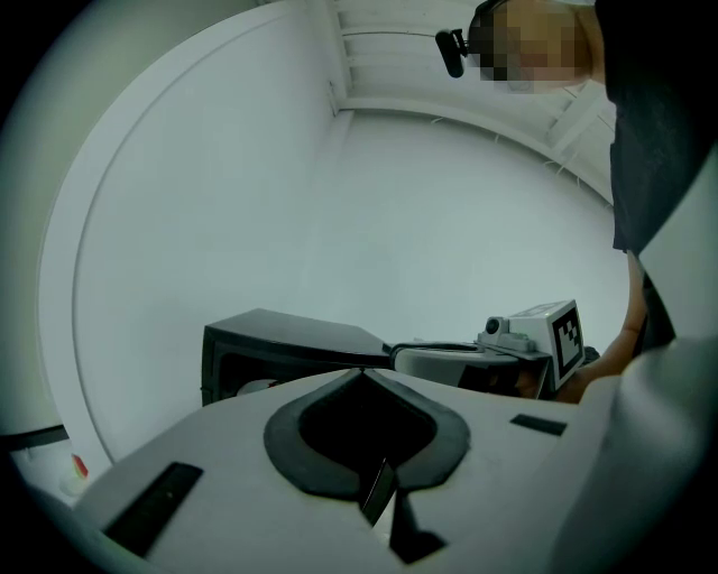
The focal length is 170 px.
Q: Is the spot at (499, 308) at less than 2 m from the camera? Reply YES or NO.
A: YES
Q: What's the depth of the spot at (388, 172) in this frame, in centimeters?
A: 102.0 cm
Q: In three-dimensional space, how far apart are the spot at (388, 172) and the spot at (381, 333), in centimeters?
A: 105.4 cm
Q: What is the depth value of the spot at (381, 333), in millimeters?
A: 924 mm
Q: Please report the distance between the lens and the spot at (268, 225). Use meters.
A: 0.773 m
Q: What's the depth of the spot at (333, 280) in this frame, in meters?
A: 0.980 m
